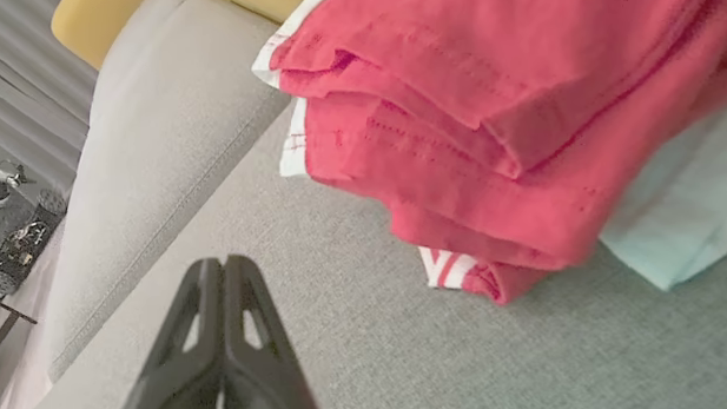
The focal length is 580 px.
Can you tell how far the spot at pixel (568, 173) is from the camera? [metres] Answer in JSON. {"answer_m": 0.163}
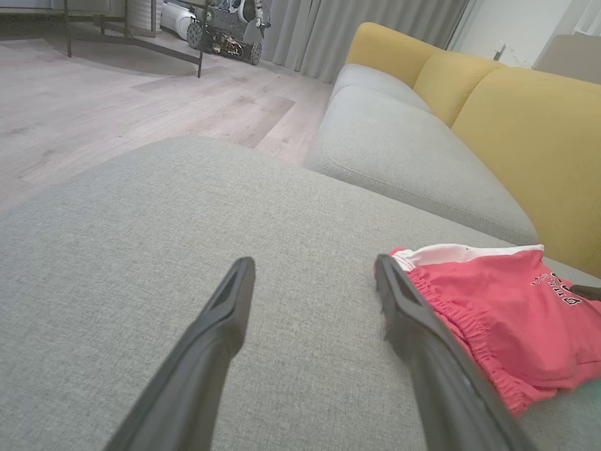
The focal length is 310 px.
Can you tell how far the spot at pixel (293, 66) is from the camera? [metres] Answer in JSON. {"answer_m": 3.551}
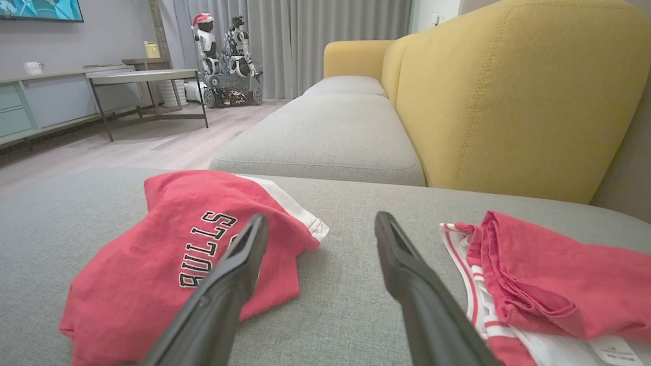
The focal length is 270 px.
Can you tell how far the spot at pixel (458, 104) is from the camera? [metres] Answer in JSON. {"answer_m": 0.541}
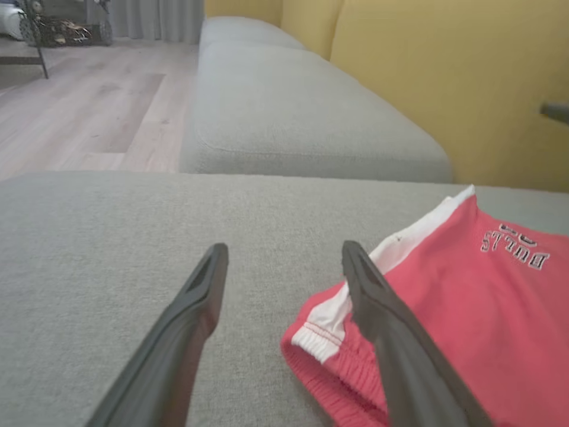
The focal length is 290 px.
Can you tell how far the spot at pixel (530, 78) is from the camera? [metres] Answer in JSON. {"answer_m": 0.512}
